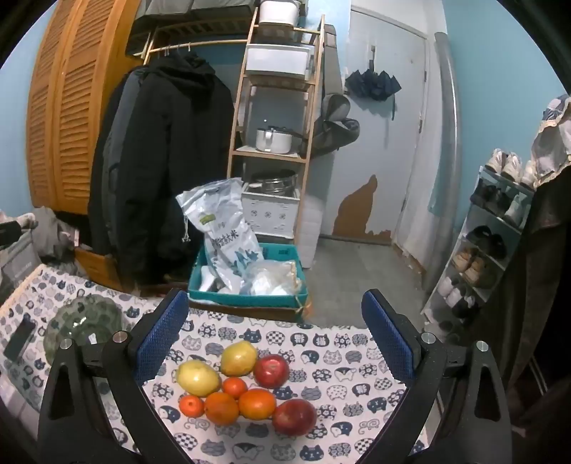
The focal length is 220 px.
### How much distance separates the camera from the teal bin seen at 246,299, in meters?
Roughly 0.590m from the viewpoint.

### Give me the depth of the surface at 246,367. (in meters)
Depth: 0.346m.

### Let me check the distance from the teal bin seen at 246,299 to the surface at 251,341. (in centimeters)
About 16.4cm.

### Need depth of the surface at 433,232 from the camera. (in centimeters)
Looks like 134.2cm.

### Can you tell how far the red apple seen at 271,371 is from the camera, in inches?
Maybe 13.1in.

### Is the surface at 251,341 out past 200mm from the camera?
yes

